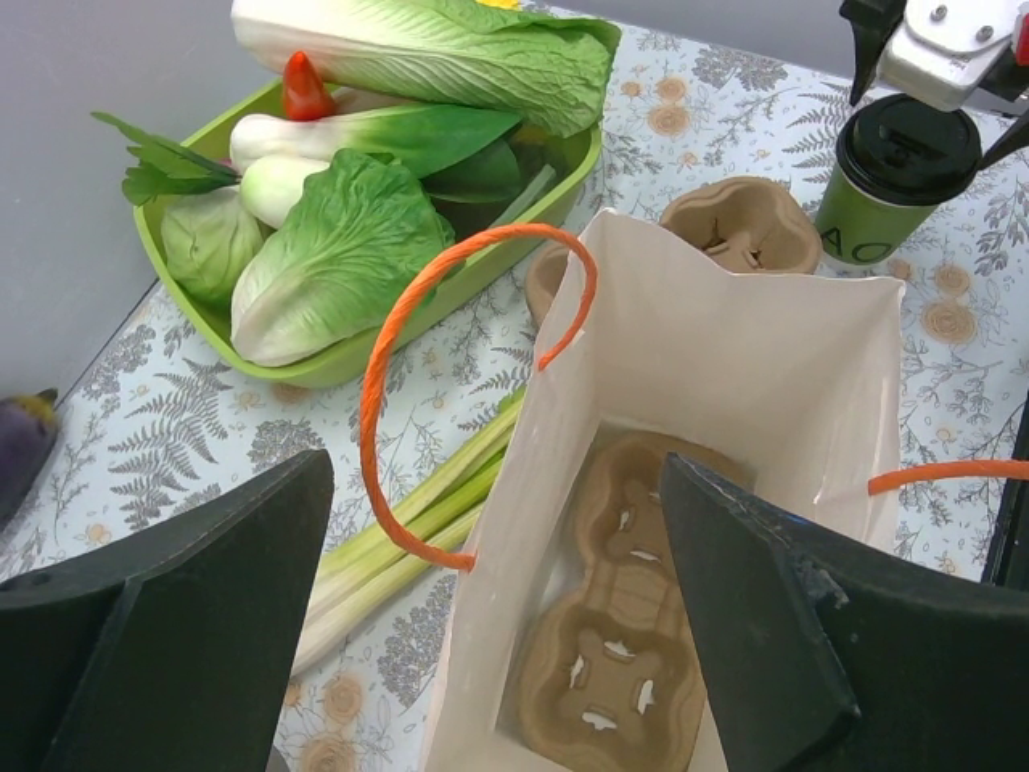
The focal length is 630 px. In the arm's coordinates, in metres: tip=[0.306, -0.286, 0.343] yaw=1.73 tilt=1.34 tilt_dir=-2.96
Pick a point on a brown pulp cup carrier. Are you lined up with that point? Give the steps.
Brown pulp cup carrier: pixel (613, 695)
Spot straight below the gripper: (545, 617)
Error right in the image ≈ 0.041 m
Error up in the image ≈ -0.046 m
Image right, in the arm's axes = (cos(yaw), sin(yaw)) = (cos(1.73), sin(1.73)) = (-0.159, 0.987)
Image up, in the arm's axes = (-sin(yaw), cos(yaw)) = (-0.987, -0.159)
Move = error right × image right + error up × image up = 0.041 × (-0.159, 0.987) + (-0.046) × (-0.987, -0.159) = (0.039, 0.048) m
New position = tip + move = (0.306, -0.286) + (0.039, 0.048) = (0.345, -0.238) m
Distance to move = √(0.039² + 0.048²) = 0.062 m
Lined up (within 0.02 m)? 0.062 ≥ 0.02, so no
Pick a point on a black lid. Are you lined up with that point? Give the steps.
Black lid: pixel (909, 153)
Spot straight below the gripper: (545, 617)
Error right in the image ≈ 0.254 m
Error up in the image ≈ 0.278 m
Image right, in the arm's axes = (cos(yaw), sin(yaw)) = (cos(1.73), sin(1.73)) = (-0.159, 0.987)
Image up, in the arm's axes = (-sin(yaw), cos(yaw)) = (-0.987, -0.159)
Move = error right × image right + error up × image up = 0.254 × (-0.159, 0.987) + 0.278 × (-0.987, -0.159) = (-0.315, 0.206) m
New position = tip + move = (0.306, -0.286) + (-0.315, 0.206) = (-0.009, -0.080) m
Distance to move = √((-0.315)² + 0.206²) = 0.376 m
Lined up (within 0.02 m)? 0.376 ≥ 0.02, so no
